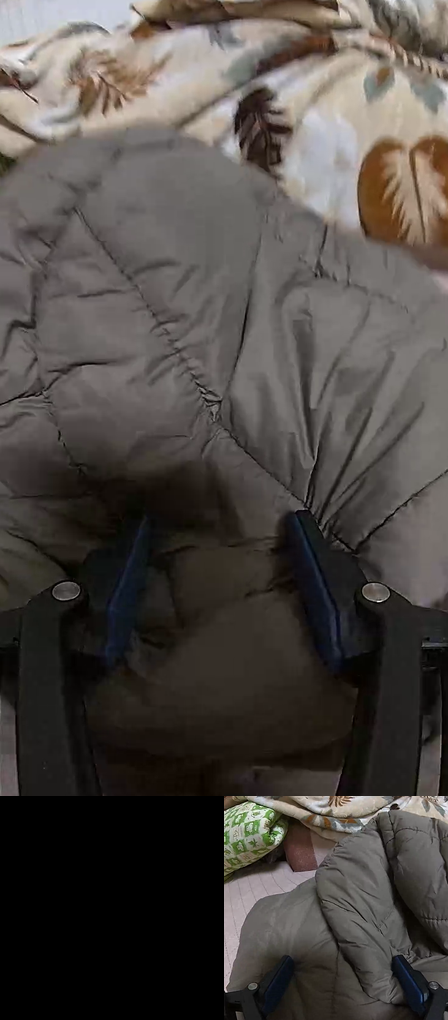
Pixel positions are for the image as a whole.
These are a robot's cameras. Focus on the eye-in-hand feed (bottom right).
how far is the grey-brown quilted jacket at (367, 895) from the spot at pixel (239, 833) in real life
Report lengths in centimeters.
Around 34 centimeters

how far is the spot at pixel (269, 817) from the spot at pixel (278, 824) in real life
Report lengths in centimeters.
Around 6 centimeters

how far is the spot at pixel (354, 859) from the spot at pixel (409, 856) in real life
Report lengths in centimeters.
Around 5 centimeters

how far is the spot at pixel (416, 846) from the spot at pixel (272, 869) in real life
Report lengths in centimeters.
Around 41 centimeters

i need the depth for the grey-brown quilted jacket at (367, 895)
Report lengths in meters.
Around 0.12 meters

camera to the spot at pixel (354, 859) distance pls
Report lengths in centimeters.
Around 13 centimeters

